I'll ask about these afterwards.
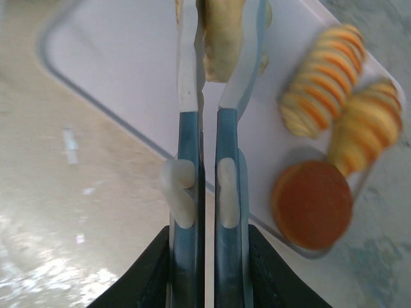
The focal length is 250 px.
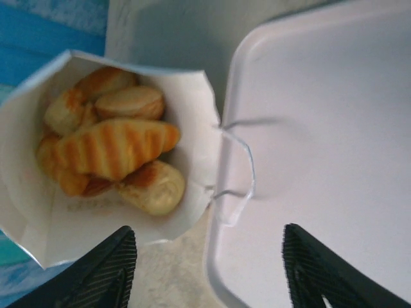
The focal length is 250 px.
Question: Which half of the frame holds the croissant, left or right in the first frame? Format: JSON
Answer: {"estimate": "right"}

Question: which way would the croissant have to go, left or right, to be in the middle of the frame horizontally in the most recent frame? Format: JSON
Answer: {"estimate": "right"}

